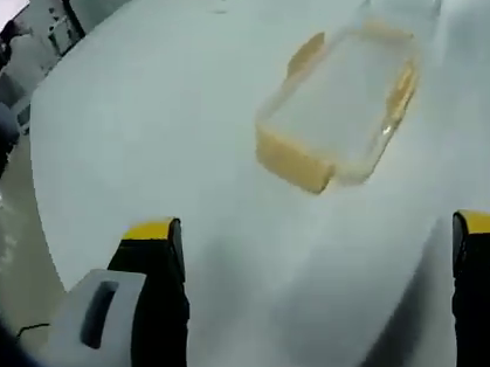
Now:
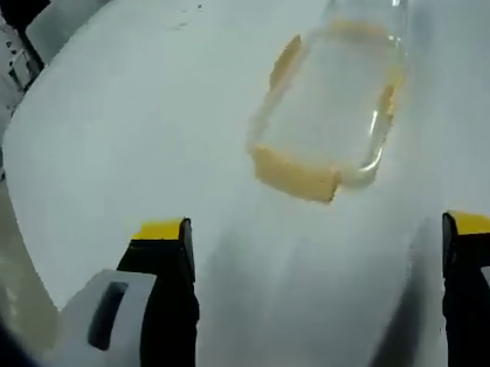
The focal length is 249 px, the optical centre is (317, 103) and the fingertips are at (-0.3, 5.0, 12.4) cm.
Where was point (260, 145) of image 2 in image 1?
[267, 131]
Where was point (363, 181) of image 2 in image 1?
[357, 177]
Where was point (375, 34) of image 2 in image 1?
[403, 37]
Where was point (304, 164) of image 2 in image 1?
[304, 154]
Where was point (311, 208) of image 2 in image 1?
[304, 196]
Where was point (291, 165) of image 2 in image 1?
[292, 154]
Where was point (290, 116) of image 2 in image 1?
[301, 107]
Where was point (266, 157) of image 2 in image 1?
[270, 143]
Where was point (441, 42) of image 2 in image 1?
[468, 52]
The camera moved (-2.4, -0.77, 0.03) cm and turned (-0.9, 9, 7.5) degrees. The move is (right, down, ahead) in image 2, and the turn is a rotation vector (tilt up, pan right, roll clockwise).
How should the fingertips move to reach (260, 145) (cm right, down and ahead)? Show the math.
Match in image 1: (267, 131)
Lens distortion: small
With the camera's turn undone = (267, 131) rotated by (0.9, -9, -7.5) degrees = (229, 137)
Shift in x = 229 − 260 = -31 px
Pixels from centre = 229 − 317 = -88 px
Depth = (focal length × move right − pixels from centre × move ahead) ÷ shift = (249 × (-2.4) − (-88) × 0.03) ÷ (-31) = (-597.6 − (-2.64)) ÷ (-31) = -594.96 ÷ (-31) = 19.2 cm
Right of the camera ≈ -4.6 cm
Down from the camera ≈ 3.4 cm
Offset = (right, down, depth) − fingertips = (-4.6, 3.4, 19.2) − (-0.3, 5.0, 12.4) = (-4.3, -1.6, 6.8) cm
If I closed now, would that point be between the fingertips? no
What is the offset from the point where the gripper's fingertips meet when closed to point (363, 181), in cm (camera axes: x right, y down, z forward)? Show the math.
Match in image 1: (357, 177)
Lens distortion: small
With the camera's turn undone = (357, 177) rotated by (0.9, -9, -7.5) degrees = (326, 168)
Shift in x = 326 − 363 = -37 px
Pixels from centre = 326 − 317 = 9 px
Depth = (focal length × move right − pixels from centre × move ahead) ÷ shift = (249 × (-2.4) − 9 × 0.03) ÷ (-37) = (-597.6 − 0.27) ÷ (-37) = -597.87 ÷ (-37) = 16.2 cm
Right of the camera ≈ 3.1 cm
Down from the camera ≈ 5.4 cm
Offset = (right, down, depth) − fingertips = (3.1, 5.4, 16.2) − (-0.3, 5.0, 12.4) = (3.4, 0.4, 3.8) cm
If I closed now, would that point be between the fingertips? no
